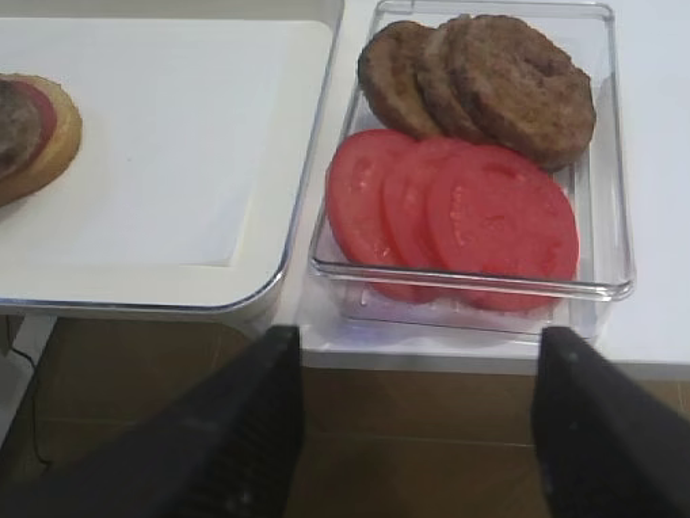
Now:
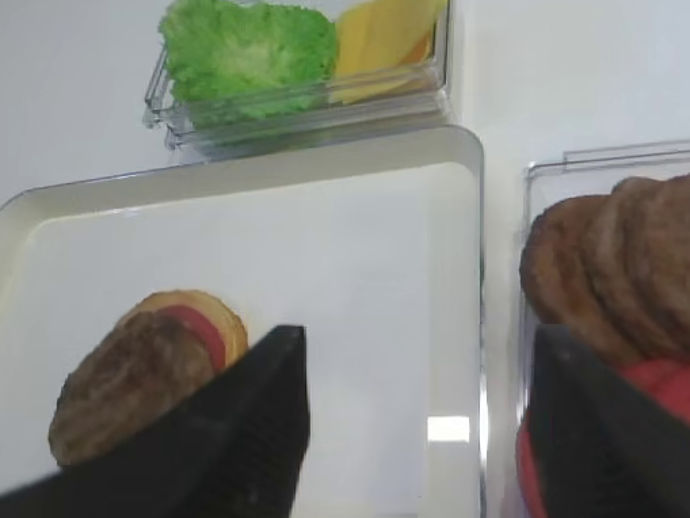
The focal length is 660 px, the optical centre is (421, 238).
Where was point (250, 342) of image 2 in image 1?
[84, 131]
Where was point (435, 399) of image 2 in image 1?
[260, 185]
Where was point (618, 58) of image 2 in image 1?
out of view
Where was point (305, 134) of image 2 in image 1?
out of view
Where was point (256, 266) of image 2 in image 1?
[106, 75]
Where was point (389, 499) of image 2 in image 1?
[200, 256]
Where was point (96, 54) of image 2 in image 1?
out of view
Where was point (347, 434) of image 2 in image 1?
[169, 207]
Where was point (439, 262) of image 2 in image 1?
[289, 90]
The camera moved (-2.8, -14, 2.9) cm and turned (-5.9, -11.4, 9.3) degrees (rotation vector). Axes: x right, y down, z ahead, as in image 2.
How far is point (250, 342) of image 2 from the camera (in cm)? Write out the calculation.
Same point in image 1: (84, 131)
Lens distortion: small
Without the rotation = (84, 131) rotated by (5.9, 11.4, -9.3) degrees = (215, 114)
Disparity in y = 114 − 342 = -228 px
Pixels from centre = 114 − 238 = -124 px
Depth = (focal length × move down − pixels from centre × move ahead) ÷ disparity = (660 × (-14) − (-124) × 2.9) ÷ (-228) = (-9240 − (-359.6)) ÷ (-228) = -8880.4 ÷ (-228) = 38.9 cm
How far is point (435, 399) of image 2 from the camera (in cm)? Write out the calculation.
Same point in image 1: (260, 185)
Lens distortion: small
Without the rotation = (260, 185) rotated by (5.9, 11.4, -9.3) degrees = (381, 134)
Disparity in y = 134 − 399 = -265 px
Pixels from centre = 134 − 238 = -104 px
Depth = (focal length × move down − pixels from centre × move ahead) ÷ disparity = (660 × (-14) − (-104) × 2.9) ÷ (-265) = (-9240 − (-301.6)) ÷ (-265) = -8938.4 ÷ (-265) = 33.7 cm
